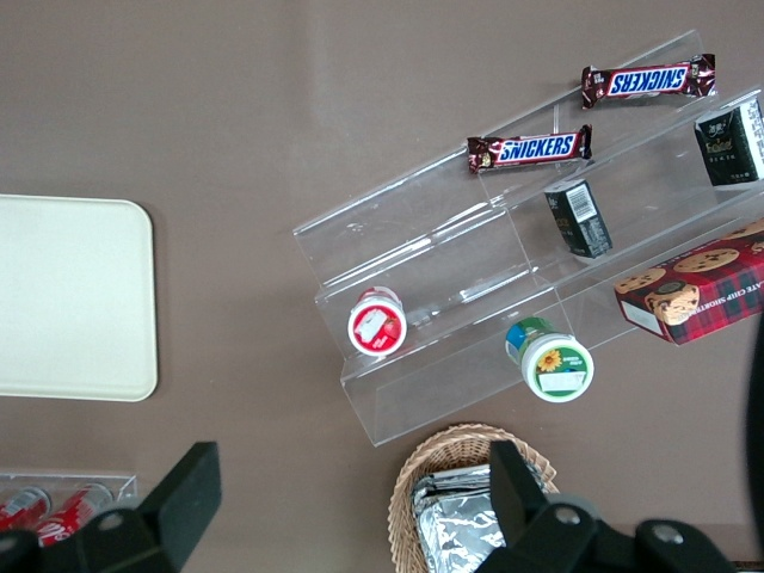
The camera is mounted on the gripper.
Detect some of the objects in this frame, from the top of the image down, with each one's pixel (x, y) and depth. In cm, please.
- snickers bar: [485, 153]; 49.9 cm
- small black box: [573, 207]; 43.9 cm
- clear plastic bin: [361, 236]; 55.9 cm
- clear plastic organizer: [467, 256]; 56.4 cm
- white round container: [377, 324]; 40.3 cm
- white round container: [556, 368]; 35.6 cm
- wicker basket: [464, 444]; 58.9 cm
- silver foil bag: [458, 528]; 51.7 cm

